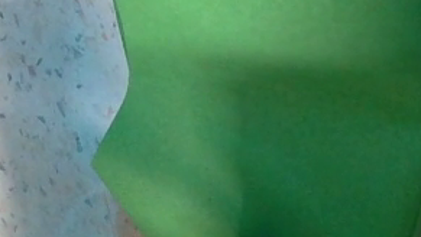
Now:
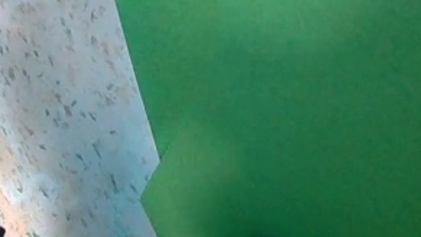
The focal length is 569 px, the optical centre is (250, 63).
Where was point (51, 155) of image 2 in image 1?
[11, 123]
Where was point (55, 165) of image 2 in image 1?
[15, 133]
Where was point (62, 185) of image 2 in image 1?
[21, 154]
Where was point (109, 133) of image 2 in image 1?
[75, 88]
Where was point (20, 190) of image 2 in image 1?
out of view
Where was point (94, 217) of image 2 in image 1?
[54, 183]
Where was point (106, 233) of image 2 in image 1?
[66, 198]
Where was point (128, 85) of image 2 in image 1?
[97, 34]
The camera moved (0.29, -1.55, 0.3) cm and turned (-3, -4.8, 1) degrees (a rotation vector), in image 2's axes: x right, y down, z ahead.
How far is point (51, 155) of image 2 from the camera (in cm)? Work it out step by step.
Same point in image 1: (11, 123)
Lens distortion: small
Without the rotation = (11, 123) rotated by (3, 4.8, -1) degrees = (67, 95)
Disparity in y = 95 - 155 = -60 px
Pixels from centre = 95 - 63 = 32 px
Depth = (focal length * move down - pixels from centre * move ahead) / disparity = (569 * (-1.55) - 32 * 0.3) / (-60) = (-881.95 - 9.6) / (-60) = -891.55 / (-60) = 14.9 cm
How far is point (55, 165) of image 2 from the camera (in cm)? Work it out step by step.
Same point in image 1: (15, 133)
Lens distortion: small
Without the rotation = (15, 133) rotated by (3, 4.8, -1) degrees = (71, 105)
Disparity in y = 105 - 165 = -60 px
Pixels from centre = 105 - 63 = 42 px
Depth = (focal length * move down - pixels from centre * move ahead) / disparity = (569 * (-1.55) - 42 * 0.3) / (-60) = (-881.95 - 12.6) / (-60) = -894.55 / (-60) = 14.9 cm
